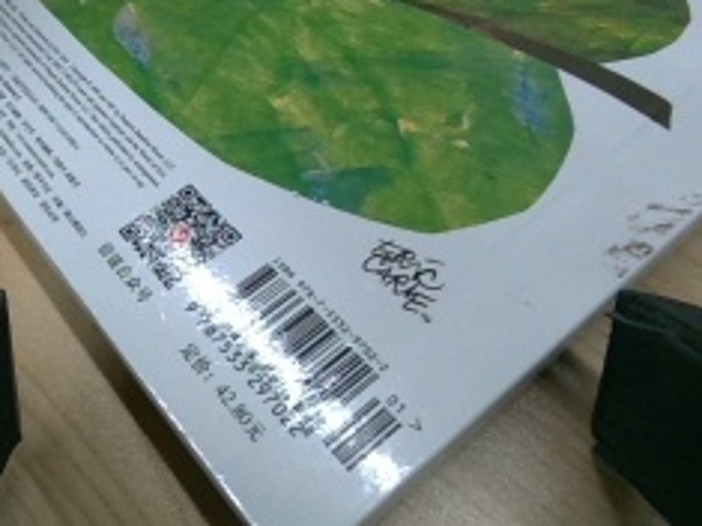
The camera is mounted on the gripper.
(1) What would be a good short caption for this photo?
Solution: Back cover of an illustrated book
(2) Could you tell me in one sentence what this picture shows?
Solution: The back cover of a book lies on a wooden surface, with a painted green leaf shape, printed text and codes on a pale background, and black gripper fingers at the photo's edges.
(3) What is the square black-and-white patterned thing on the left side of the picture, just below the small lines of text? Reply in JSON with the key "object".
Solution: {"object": "QR code"}
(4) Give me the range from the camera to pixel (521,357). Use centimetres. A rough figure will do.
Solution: Approx. 9cm
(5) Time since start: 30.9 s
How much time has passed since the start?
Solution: 30.9 s
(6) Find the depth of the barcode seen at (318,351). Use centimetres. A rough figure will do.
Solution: Approx. 9cm
